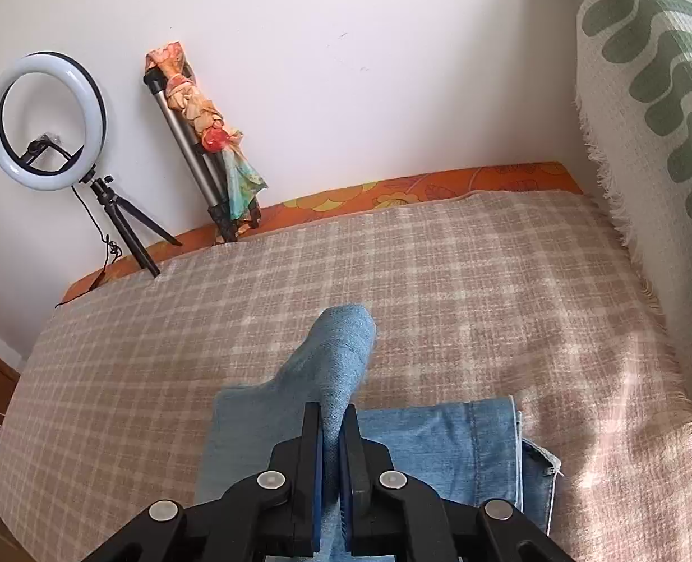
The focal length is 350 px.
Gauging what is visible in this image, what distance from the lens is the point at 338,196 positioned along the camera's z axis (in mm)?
531

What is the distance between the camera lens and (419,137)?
0.467 m

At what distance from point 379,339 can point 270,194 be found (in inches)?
13.50

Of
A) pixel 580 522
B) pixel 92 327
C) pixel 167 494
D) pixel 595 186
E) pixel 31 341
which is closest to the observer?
pixel 580 522

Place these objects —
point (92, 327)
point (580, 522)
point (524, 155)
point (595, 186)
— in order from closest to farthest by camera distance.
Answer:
point (580, 522)
point (595, 186)
point (524, 155)
point (92, 327)

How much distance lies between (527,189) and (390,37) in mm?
273

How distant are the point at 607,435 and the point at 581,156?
1.428 ft

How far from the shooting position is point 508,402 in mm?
204

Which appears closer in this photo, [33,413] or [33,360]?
[33,413]

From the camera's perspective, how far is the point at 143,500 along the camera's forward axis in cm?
26.3

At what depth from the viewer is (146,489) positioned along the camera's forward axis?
0.890ft

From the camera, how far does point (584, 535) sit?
0.467ft

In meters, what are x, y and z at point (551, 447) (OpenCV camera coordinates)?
(0.155, 0.117, 0.201)

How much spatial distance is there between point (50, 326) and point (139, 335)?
463 millimetres

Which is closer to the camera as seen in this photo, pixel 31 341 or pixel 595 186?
pixel 595 186

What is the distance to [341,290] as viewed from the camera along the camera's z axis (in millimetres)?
386

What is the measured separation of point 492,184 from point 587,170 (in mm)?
174

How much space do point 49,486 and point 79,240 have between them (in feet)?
1.839

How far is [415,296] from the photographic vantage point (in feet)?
1.142

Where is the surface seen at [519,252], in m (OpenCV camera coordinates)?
(0.191, -0.036, 0.349)

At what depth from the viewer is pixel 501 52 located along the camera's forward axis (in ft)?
1.158

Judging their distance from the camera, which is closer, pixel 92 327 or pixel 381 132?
pixel 381 132

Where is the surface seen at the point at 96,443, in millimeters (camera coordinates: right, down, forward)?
(-327, 205, 330)
